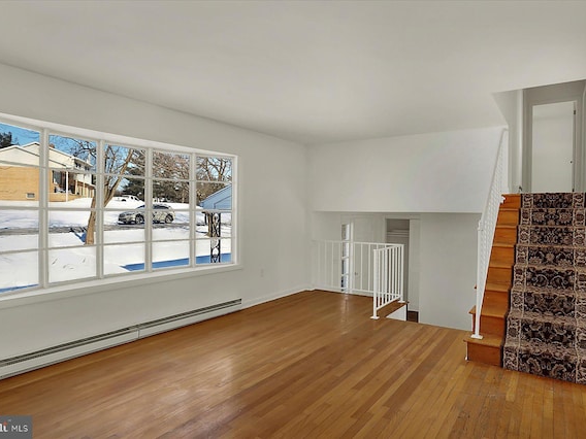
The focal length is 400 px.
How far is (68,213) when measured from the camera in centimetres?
395

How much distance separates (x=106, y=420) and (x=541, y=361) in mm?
3347

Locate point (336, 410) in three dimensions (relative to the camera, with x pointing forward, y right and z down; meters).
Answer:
(2.76, 0.30, 1.33)

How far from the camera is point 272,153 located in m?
6.19

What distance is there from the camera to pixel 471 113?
4675 mm

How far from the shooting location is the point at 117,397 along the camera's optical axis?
2.94 m

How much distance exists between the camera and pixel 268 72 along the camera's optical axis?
333cm

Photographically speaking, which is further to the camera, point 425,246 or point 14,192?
point 425,246

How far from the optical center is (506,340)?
11.8 ft

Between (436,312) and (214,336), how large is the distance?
455 centimetres

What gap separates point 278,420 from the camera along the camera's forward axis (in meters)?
2.61

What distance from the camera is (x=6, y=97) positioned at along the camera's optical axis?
3257mm

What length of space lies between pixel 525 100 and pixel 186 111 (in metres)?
5.53

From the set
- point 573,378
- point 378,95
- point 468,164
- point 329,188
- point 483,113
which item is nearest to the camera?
point 573,378

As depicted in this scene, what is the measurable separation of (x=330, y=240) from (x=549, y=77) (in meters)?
4.27

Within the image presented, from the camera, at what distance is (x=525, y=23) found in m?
2.46

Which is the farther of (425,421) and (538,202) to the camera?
(538,202)

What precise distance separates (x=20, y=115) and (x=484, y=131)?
533 cm

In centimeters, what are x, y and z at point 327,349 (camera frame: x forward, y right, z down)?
(398, 35, 131)

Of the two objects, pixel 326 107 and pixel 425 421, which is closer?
pixel 425 421

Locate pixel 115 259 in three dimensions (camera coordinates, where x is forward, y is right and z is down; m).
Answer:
(4.35, -1.95, 0.44)

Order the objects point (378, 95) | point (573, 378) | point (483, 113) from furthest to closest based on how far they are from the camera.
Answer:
point (483, 113) → point (378, 95) → point (573, 378)

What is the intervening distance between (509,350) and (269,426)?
220 cm
